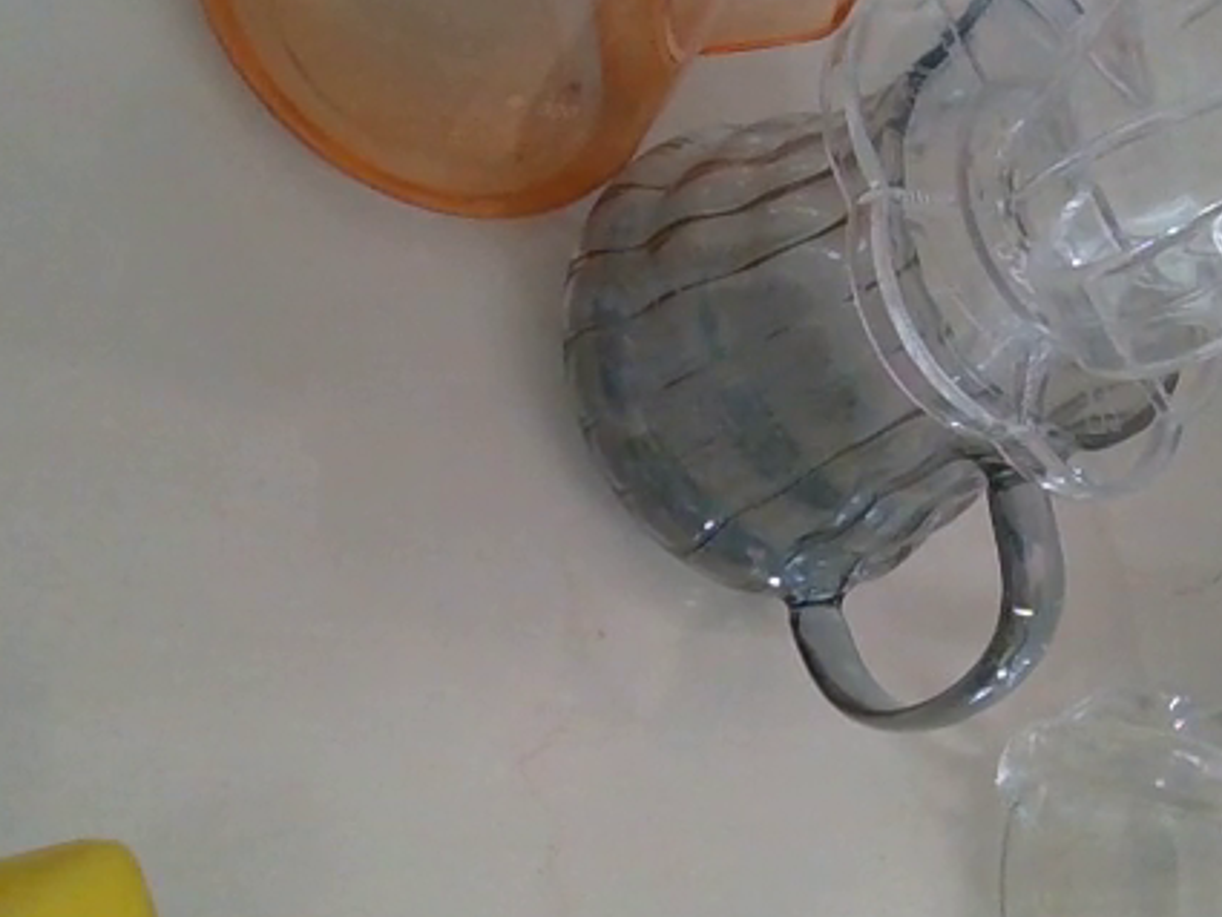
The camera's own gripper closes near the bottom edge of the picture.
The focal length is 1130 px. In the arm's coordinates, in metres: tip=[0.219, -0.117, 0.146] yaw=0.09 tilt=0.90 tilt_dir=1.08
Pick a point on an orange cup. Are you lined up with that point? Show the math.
Orange cup: pixel (418, 33)
Going straight down, the gripper lands at: (292, 837)
Error right in the image ≈ 0.011 m
Error up in the image ≈ 0.165 m
Image right, in the arm's axes = (cos(yaw), sin(yaw)) = (cos(0.09), sin(0.09)) = (0.996, 0.090)
Image up, in the arm's axes = (-sin(yaw), cos(yaw)) = (-0.090, 0.996)
Move = error right * image right + error up * image up = 0.011 * (0.996, 0.090) + 0.165 * (-0.090, 0.996) = (-0.004, 0.165) m
New position = tip + move = (0.219, -0.117) + (-0.004, 0.165) = (0.215, 0.048) m
Distance to move = sqrt((-0.004)^2 + 0.165^2) = 0.165 m
Lined up (within 0.02 m)? 0.165 >= 0.02, so no
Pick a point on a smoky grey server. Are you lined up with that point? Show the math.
Smoky grey server: pixel (766, 406)
Going straight down, the gripper lands at: (292, 837)
Error right in the image ≈ 0.061 m
Error up in the image ≈ 0.075 m
Image right, in the arm's axes = (cos(yaw), sin(yaw)) = (cos(0.09), sin(0.09)) = (0.996, 0.090)
Image up, in the arm's axes = (-sin(yaw), cos(yaw)) = (-0.090, 0.996)
Move = error right * image right + error up * image up = 0.061 * (0.996, 0.090) + 0.075 * (-0.090, 0.996) = (0.054, 0.080) m
New position = tip + move = (0.219, -0.117) + (0.054, 0.080) = (0.273, -0.037) m
Distance to move = sqrt(0.054^2 + 0.080^2) = 0.097 m
Lined up (within 0.02 m)? 0.097 >= 0.02, so no
